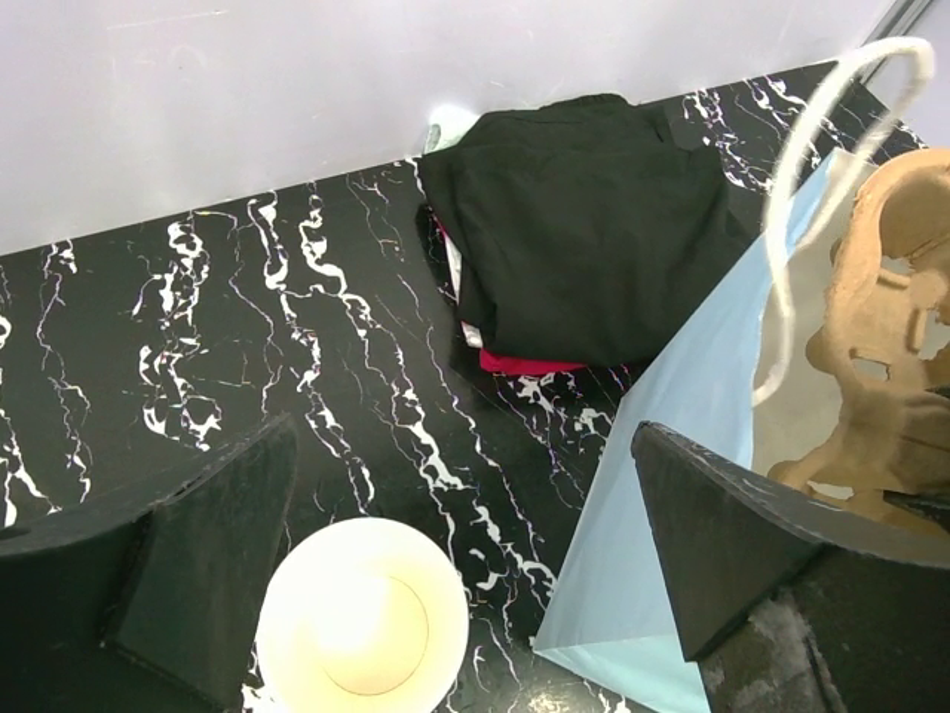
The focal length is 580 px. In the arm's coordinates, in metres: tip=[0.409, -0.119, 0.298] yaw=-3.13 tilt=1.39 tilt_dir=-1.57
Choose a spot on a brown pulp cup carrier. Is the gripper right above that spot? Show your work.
Brown pulp cup carrier: pixel (888, 441)
Spot straight below the gripper: (439, 548)
Offset right in the image ≈ 0.152 m
Offset up in the image ≈ 0.021 m
Image right, in the arm's axes = (cos(yaw), sin(yaw)) = (cos(-3.13), sin(-3.13)) = (-1.000, -0.012)
Image up, in the arm's axes = (-sin(yaw), cos(yaw)) = (0.012, -1.000)
Move = offset right × image right + offset up × image up = 0.152 × (-1.000, -0.012) + 0.021 × (0.012, -1.000) = (-0.152, -0.023) m
Target = tip + move = (0.409, -0.119) + (-0.152, -0.023) = (0.257, -0.142) m
Length of the move = √((-0.152)² + (-0.023)²) = 0.154 m
Lined up (within 0.02 m)? 0.154 ≥ 0.02, so no
